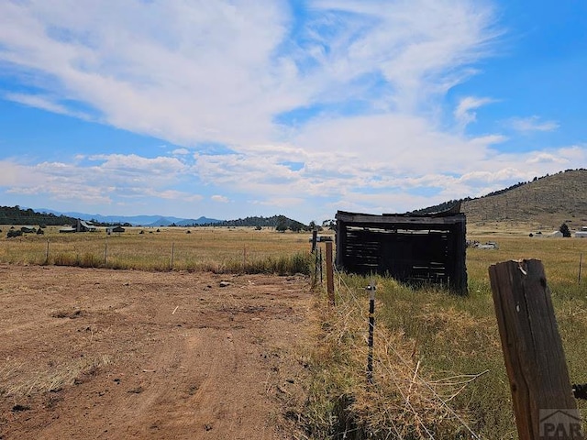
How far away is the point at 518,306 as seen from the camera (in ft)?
5.86

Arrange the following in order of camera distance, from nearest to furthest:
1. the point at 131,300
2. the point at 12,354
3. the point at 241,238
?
the point at 12,354 → the point at 131,300 → the point at 241,238

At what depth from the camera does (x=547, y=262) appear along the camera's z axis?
25.4 meters

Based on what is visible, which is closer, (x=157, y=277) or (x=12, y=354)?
(x=12, y=354)

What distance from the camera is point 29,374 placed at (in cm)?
595

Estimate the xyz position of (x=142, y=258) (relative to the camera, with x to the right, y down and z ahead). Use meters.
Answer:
(-7.43, 1.87, 22.08)

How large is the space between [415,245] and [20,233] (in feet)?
192

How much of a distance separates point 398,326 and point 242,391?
2.79m

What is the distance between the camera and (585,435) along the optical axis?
3475 millimetres

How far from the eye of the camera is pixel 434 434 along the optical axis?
3727mm

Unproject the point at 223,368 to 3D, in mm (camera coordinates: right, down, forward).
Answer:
(-1004, 2120, 6422)

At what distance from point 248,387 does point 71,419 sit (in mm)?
2002

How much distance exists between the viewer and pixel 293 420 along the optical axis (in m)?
4.72

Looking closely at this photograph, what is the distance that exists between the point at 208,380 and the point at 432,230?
9.75 meters

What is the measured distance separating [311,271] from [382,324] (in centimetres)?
880

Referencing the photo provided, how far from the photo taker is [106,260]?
66.0 ft

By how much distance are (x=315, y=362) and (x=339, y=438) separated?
2001mm

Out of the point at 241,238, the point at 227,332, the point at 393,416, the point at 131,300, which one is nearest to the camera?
the point at 393,416

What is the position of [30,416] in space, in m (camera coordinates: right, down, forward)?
(-2.80, 2.09, 4.77)

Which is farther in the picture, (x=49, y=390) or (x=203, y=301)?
(x=203, y=301)

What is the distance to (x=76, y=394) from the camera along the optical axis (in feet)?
17.7

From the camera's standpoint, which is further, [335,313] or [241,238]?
[241,238]

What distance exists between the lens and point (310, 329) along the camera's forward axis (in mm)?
7980
